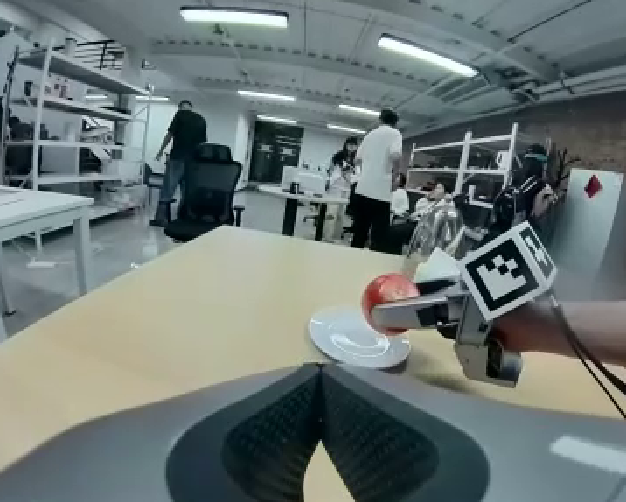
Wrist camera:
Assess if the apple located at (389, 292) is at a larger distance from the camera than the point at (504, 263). Yes.
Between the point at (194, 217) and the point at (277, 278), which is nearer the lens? The point at (277, 278).
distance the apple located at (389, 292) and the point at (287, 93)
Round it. Roughly 5.6 m.
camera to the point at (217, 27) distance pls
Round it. Roughly 2.4 m.
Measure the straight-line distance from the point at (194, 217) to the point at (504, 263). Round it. Roughly 2.3 m.
